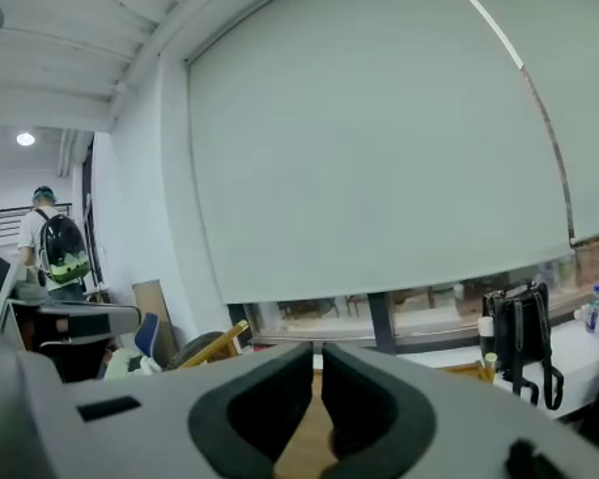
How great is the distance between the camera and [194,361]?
43.6 centimetres

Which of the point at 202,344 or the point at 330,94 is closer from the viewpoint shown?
the point at 330,94

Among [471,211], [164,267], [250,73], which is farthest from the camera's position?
[164,267]

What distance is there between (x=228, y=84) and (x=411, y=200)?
1208 millimetres

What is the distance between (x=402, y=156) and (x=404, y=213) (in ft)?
0.703

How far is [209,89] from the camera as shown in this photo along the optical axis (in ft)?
3.526

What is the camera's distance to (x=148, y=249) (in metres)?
1.197

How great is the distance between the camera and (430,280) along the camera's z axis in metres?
0.627

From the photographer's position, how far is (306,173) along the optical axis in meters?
0.819

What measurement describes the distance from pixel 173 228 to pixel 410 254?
1.181 meters

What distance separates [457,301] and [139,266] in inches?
85.72

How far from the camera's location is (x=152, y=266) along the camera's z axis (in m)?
1.197

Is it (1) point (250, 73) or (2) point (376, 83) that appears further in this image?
(1) point (250, 73)

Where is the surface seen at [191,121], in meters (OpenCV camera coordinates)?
(-0.750, -0.811, 1.175)

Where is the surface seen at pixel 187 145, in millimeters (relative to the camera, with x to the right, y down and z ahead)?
(-747, -618, 1169)

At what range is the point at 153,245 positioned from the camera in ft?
3.743

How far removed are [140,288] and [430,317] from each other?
6.726 feet

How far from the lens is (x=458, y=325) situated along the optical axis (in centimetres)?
75.0

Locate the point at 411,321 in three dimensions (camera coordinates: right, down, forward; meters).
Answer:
(0.610, 0.451, 0.932)

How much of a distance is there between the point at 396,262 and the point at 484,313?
0.422 metres

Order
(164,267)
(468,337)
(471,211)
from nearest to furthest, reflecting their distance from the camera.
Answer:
(471,211)
(468,337)
(164,267)

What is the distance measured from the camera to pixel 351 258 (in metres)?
0.765

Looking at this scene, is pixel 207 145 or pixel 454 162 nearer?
pixel 454 162
